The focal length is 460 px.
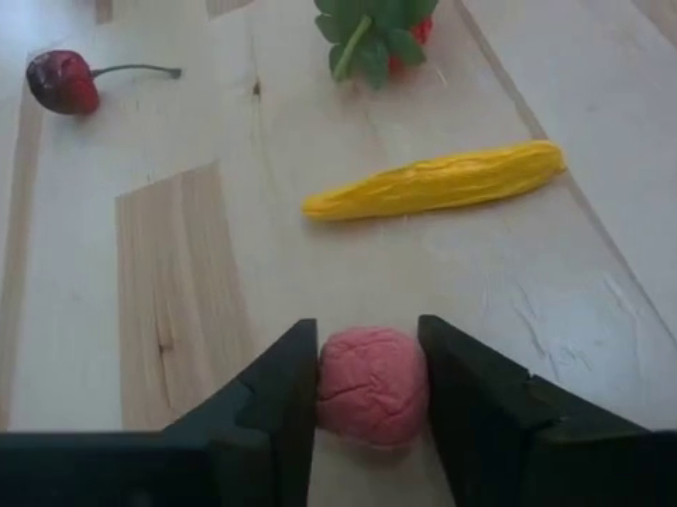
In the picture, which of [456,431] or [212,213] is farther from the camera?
[212,213]

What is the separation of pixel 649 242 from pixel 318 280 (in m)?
0.083

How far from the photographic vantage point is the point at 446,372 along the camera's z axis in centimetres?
8.6

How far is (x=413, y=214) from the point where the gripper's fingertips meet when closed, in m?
0.038

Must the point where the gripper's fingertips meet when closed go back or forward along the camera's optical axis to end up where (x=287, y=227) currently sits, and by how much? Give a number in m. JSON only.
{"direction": "forward", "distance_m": 0.026}

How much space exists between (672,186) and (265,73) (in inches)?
5.05

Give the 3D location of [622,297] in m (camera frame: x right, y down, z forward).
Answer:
(0.066, 0.010, 0.109)

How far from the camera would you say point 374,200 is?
12.3cm

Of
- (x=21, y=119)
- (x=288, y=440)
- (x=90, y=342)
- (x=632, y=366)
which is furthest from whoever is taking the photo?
(x=21, y=119)

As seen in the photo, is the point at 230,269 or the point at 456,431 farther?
the point at 230,269

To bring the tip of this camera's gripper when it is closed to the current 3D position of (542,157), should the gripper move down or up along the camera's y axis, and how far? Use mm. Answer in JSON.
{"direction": "up", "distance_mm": 44}

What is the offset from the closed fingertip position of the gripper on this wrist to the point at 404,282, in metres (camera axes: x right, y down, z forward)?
(0.010, -0.012, 0.012)

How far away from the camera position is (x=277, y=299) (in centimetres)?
12.6

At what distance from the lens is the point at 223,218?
141 mm

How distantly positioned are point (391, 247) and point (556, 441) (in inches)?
3.00

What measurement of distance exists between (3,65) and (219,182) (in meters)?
0.138

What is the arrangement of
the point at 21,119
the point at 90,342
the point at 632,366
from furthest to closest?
the point at 21,119 → the point at 90,342 → the point at 632,366

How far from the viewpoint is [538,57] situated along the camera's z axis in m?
0.142

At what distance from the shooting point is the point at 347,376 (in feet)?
0.304

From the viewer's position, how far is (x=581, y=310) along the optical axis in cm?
10.9

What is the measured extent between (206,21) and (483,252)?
0.472 feet

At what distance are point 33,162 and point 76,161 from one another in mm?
20

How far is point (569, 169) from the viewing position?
12.5cm

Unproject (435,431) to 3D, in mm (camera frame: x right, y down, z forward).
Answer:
(20, 36, 94)

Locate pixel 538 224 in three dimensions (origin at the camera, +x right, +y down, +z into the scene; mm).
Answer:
(52, -7, 120)

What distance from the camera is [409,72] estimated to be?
150 millimetres

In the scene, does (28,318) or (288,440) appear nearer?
(288,440)
